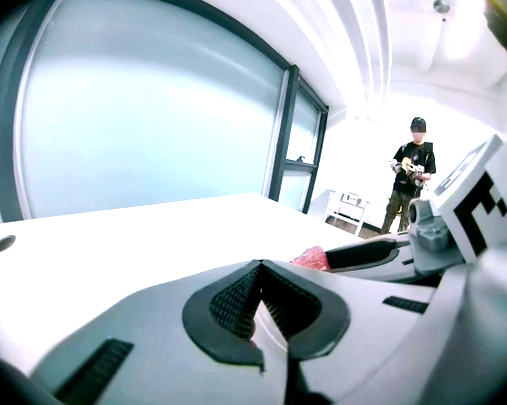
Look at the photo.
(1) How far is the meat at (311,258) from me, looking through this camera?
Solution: 0.136 meters
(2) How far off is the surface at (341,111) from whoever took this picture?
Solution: 1.378 meters
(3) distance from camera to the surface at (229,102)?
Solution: 0.724 meters
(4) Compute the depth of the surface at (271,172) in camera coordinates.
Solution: 1.202 meters
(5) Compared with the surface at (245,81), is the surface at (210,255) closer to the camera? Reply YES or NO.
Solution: YES
